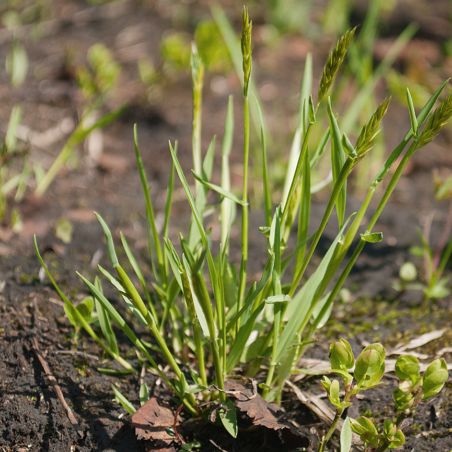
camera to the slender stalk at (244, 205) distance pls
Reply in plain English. From where the picture was taken, the slender stalk at (244, 205) is about 201 millimetres away.
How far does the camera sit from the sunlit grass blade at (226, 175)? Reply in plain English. The distance from the camera to the sunlit grass blade at (226, 175) is 232 millimetres.
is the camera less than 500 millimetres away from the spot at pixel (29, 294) yes
